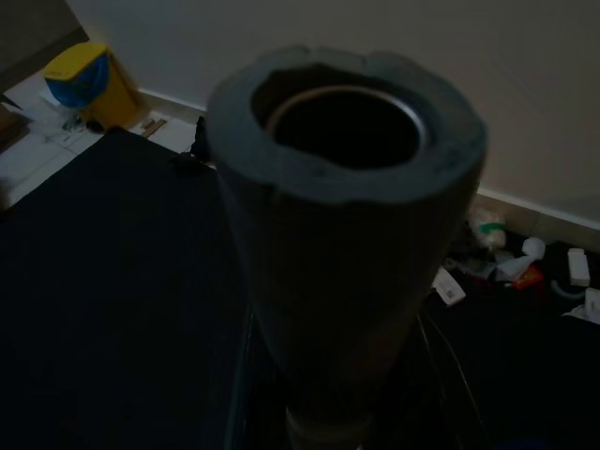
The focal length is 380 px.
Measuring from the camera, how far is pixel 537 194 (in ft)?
2.239

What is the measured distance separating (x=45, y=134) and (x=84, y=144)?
188 millimetres

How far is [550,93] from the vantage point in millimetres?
536

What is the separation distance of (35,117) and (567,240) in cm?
169.4

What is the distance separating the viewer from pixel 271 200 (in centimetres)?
4.4

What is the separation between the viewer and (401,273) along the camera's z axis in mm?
50

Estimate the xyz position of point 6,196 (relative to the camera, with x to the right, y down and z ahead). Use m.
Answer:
(-0.914, -0.089, 1.163)

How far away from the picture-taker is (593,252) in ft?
2.243

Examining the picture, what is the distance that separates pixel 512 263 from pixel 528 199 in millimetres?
125

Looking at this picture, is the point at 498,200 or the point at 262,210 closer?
the point at 262,210

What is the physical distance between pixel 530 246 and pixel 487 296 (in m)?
0.129

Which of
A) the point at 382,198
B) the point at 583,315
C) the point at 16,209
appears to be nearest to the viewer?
the point at 382,198

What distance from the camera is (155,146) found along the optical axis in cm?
118.1

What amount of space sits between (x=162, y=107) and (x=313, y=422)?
4.425ft

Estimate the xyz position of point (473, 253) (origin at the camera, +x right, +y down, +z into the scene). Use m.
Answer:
(0.329, 0.054, 0.719)

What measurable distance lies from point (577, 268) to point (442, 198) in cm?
77.5

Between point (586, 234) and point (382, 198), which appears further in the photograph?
point (586, 234)

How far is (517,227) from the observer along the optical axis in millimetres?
746

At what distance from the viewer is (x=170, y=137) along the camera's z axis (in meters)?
1.191

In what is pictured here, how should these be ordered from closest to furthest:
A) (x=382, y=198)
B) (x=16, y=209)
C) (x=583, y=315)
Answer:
(x=382, y=198), (x=583, y=315), (x=16, y=209)

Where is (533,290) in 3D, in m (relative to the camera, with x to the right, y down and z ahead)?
(0.421, 0.118, 0.679)

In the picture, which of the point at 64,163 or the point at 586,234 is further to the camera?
the point at 64,163

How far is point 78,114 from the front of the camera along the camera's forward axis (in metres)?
1.332
